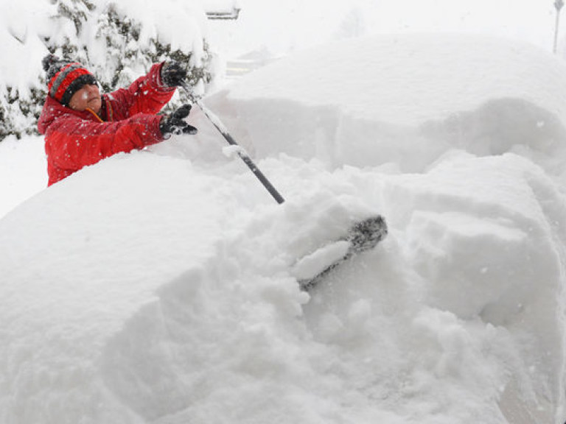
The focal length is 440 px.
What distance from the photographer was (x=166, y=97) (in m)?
3.16

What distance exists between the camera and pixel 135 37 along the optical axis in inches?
270

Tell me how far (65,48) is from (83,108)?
179 inches

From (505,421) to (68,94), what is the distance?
8.89ft

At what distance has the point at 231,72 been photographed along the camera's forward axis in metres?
21.2

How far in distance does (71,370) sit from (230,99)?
1.85 m

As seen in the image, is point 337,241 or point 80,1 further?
point 80,1

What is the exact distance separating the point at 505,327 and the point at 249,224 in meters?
0.94

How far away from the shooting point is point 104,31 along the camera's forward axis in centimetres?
658

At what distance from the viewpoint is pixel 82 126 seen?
7.80ft

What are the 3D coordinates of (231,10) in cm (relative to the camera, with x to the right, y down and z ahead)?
(-101, -397, 866)

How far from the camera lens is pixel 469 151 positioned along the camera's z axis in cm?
210

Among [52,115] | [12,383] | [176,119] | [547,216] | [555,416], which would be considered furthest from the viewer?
[52,115]

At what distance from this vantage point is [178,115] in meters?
2.19

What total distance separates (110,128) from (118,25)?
5425mm

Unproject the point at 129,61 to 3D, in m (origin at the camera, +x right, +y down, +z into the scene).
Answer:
(-2.36, -2.32, 6.78)

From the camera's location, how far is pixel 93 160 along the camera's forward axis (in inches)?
90.1

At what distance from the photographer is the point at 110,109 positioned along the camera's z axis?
2969mm

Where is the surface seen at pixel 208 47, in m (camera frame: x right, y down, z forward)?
(-1.29, -2.85, 7.62)

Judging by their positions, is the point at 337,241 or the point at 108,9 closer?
the point at 337,241

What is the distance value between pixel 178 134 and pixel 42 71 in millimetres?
5084

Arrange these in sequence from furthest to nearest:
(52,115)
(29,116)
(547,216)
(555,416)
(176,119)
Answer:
(29,116)
(52,115)
(176,119)
(547,216)
(555,416)
